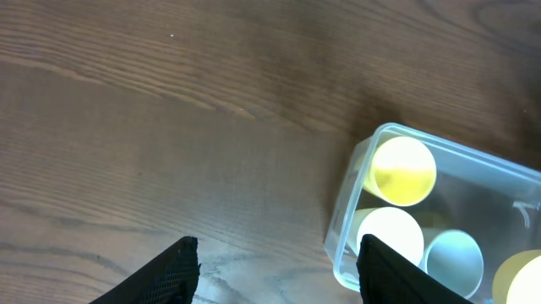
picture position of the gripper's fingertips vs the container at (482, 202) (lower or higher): lower
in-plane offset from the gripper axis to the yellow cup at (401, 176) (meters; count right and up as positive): +0.156, -0.100
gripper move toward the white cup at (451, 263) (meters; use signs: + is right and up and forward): +0.219, -0.195, +0.168
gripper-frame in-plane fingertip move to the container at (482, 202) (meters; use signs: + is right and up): +0.308, -0.169
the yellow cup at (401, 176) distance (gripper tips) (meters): 0.284
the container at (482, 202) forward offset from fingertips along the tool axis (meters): 0.256
